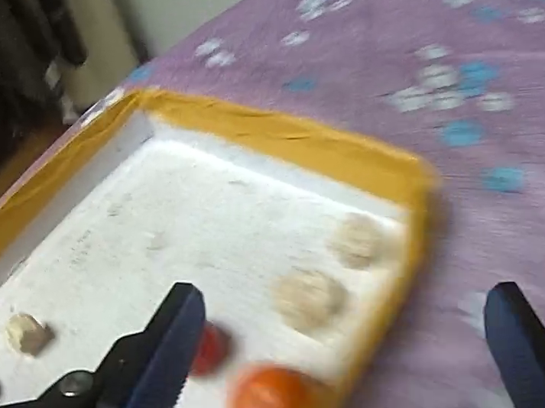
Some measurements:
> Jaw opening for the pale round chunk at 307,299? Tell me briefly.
The pale round chunk at 307,299 is approximately 2.9 centimeters in width.
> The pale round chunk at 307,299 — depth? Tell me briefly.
The depth of the pale round chunk at 307,299 is 19.7 centimeters.
